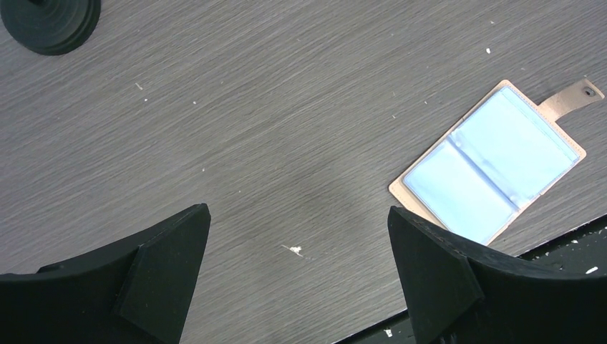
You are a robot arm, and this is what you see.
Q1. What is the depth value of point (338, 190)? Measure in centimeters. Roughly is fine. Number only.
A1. 31

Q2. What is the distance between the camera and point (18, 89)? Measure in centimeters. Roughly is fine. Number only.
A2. 35

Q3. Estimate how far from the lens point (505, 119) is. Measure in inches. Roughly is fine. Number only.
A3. 11

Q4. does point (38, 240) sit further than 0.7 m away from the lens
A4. nope

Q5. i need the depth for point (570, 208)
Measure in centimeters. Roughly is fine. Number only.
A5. 29

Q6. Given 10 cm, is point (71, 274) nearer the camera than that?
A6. yep

